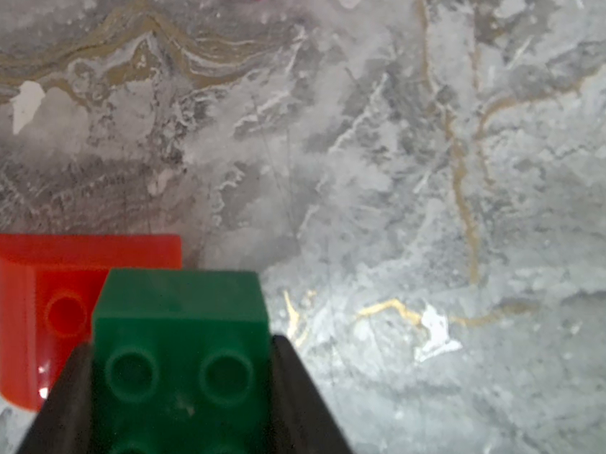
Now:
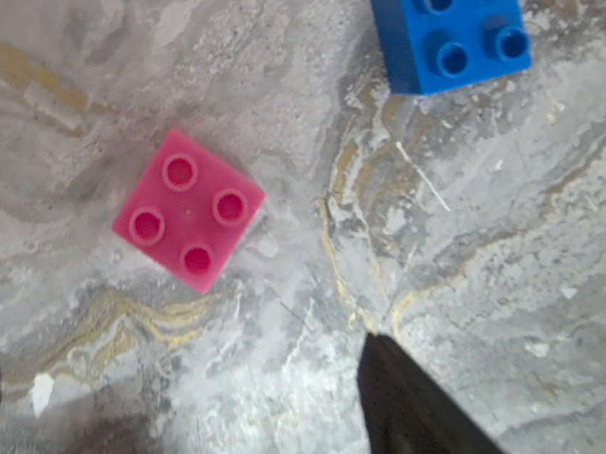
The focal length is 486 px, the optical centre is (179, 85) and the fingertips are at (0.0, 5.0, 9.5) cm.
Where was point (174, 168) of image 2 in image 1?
out of view
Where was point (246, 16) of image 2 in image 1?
out of view
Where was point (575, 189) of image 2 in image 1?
out of view
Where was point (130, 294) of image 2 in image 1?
[162, 10]
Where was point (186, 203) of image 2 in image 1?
out of view
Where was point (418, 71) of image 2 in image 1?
out of view
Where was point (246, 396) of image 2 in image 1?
[276, 172]
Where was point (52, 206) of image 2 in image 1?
out of view
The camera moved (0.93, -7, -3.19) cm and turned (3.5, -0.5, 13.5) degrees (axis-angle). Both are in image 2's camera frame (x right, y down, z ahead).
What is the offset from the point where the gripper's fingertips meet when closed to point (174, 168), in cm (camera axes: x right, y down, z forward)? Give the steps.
Match in image 1: out of view, so can't triangulate
Depth by eye ≈ 13.2 cm
Right of the camera ≈ -0.2 cm
Down from the camera ≈ 2.1 cm
Offset = (right, down, depth) − fingertips = (-0.2, 2.1, 13.2) − (0.0, 5.0, 9.5) = (-0.2, -2.9, 3.7) cm
Between the fingers? no
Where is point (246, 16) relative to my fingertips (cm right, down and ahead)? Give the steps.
Match in image 1: out of view, so can't triangulate
Depth by eye ≈ 15.0 cm
Right of the camera = (x − centre x) × depth ÷ focal length = (246 − 179) × 15.0 ÷ 486 = 2.1 cm
Down from the camera = (y − centre y) × depth ÷ focal length = (16 − 85) × 15.0 ÷ 486 = -2.1 cm
Offset = (right, down, depth) − fingertips = (2.1, -2.1, 15.0) − (0.0, 5.0, 9.5) = (2.1, -7.1, 5.5) cm
Between the fingers? no
